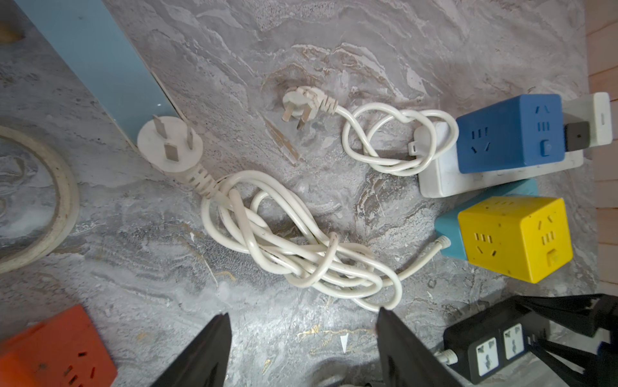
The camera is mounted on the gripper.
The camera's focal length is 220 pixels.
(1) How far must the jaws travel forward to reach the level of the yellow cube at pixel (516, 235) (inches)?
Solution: 3.7in
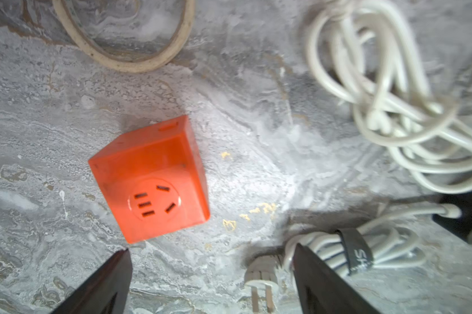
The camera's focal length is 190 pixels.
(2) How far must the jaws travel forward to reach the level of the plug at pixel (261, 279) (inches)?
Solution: 2.0in
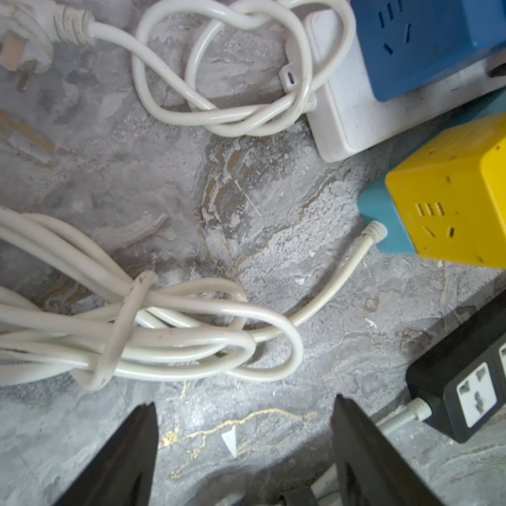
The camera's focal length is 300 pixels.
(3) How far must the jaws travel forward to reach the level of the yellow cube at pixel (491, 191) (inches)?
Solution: 2.7in
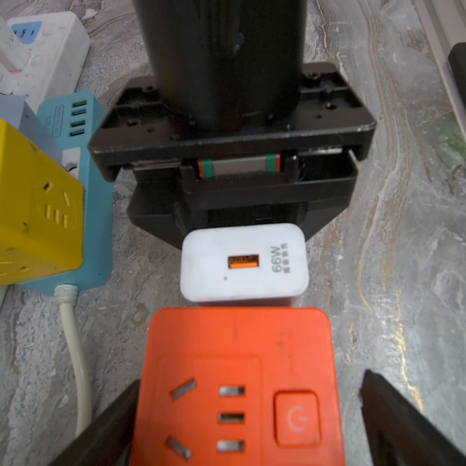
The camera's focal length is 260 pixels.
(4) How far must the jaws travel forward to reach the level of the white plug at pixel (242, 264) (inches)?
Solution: 0.8in
